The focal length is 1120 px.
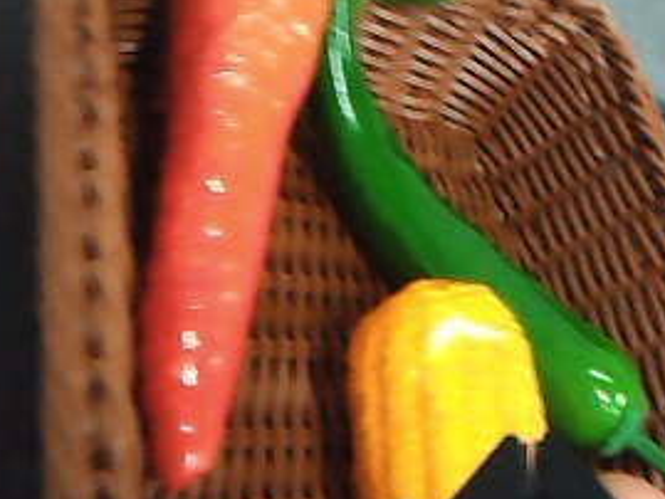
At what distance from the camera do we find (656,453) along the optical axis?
303mm

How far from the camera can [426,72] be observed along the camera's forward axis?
37.7 centimetres

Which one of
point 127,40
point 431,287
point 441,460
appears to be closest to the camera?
point 441,460

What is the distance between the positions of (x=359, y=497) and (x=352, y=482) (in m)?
0.024

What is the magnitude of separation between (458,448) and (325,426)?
52 millimetres

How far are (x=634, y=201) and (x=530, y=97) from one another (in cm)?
5.9

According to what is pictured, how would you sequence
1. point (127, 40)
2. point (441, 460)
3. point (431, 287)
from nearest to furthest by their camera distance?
point (441, 460) → point (431, 287) → point (127, 40)

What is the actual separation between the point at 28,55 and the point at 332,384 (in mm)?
128

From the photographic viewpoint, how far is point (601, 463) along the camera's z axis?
314 millimetres

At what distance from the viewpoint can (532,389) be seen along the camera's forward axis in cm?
28.0

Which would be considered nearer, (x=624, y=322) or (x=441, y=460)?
(x=441, y=460)

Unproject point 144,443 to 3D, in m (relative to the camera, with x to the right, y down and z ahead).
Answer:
(-0.040, 0.042, 0.262)

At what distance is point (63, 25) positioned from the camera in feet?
0.854

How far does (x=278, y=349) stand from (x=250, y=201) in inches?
1.73

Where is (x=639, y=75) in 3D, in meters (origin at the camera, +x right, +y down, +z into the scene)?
(0.103, -0.059, 0.368)

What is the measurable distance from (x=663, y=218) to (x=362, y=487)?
13.6 cm

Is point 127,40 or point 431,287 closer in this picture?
point 431,287

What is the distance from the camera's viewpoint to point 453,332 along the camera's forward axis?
273 mm

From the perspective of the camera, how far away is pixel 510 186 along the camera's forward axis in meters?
0.382

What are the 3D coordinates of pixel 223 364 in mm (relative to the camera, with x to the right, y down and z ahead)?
(-24, 26, 268)

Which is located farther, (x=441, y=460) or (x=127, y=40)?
(x=127, y=40)

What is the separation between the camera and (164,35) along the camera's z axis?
30.8 centimetres

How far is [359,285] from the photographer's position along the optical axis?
329 mm
